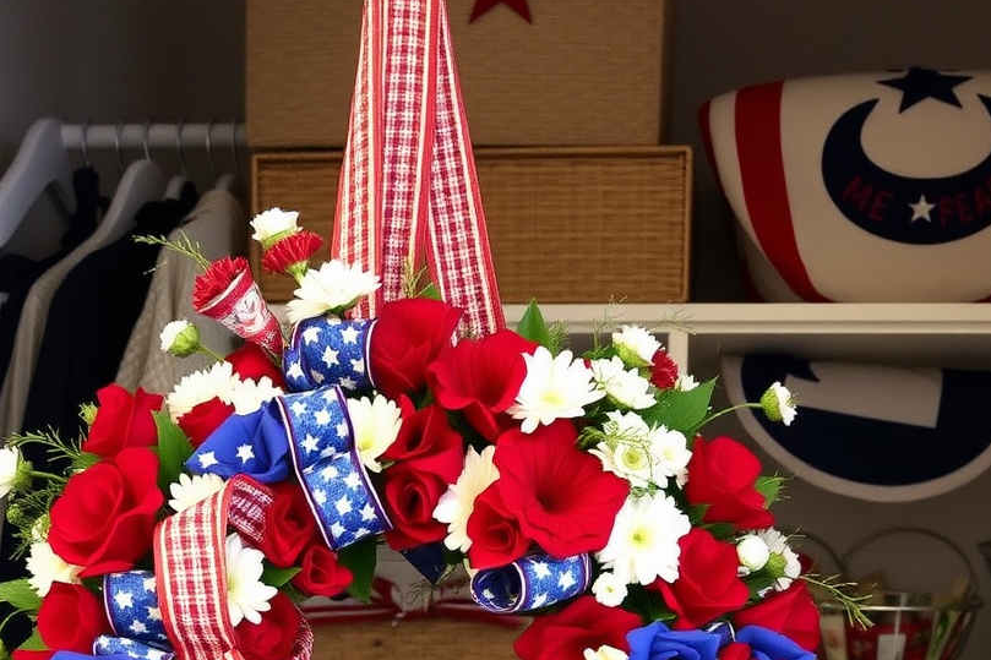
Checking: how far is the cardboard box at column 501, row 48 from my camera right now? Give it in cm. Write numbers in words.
two hundred twenty-seven centimetres
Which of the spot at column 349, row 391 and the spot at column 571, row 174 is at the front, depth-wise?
the spot at column 349, row 391
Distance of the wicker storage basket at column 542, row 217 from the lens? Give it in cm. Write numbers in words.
two hundred twenty-nine centimetres
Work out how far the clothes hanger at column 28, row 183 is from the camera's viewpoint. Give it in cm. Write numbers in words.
two hundred thirty-eight centimetres
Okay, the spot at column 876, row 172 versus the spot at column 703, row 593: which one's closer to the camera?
the spot at column 703, row 593
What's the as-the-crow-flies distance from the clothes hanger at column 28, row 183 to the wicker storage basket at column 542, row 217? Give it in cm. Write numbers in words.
forty-six centimetres
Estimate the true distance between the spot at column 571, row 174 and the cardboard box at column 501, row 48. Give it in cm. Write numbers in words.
twelve centimetres
